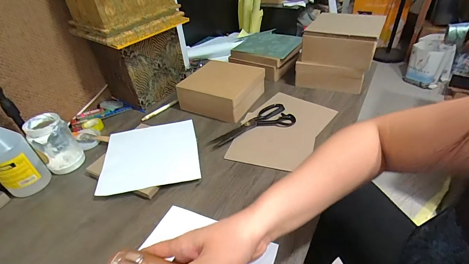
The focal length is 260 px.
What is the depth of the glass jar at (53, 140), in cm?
57.9
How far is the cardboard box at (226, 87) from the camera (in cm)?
74.8
